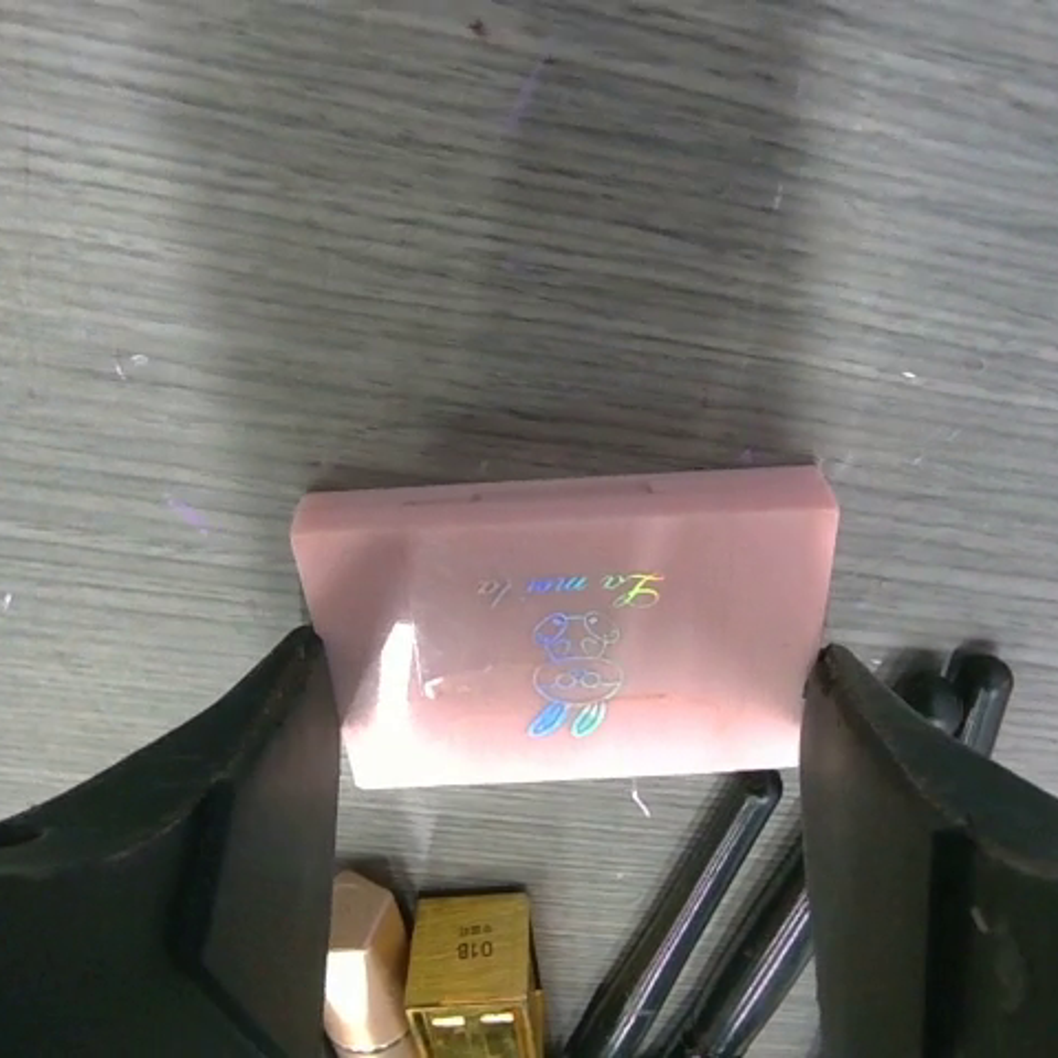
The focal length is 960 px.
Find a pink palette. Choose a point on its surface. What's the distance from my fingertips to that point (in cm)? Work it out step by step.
Where the fingertips would meet: at (575, 657), depth: about 14.9 cm
Pink palette: at (569, 622), depth: about 13.0 cm
Forward = object depth - fingertip depth = 13.0 - 14.9 = -1.9 cm
Right of the fingertips: about 0.0 cm
Down from the fingertips: about -0.7 cm
Straight-line distance = sqrt(forward^2 + right^2 + down^2) = sqrt((-1.9)^2 + 0.0^2 + (-0.7)^2) = 2.0 cm
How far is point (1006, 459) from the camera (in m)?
0.136
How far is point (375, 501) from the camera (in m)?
0.130
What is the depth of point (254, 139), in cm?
10.6
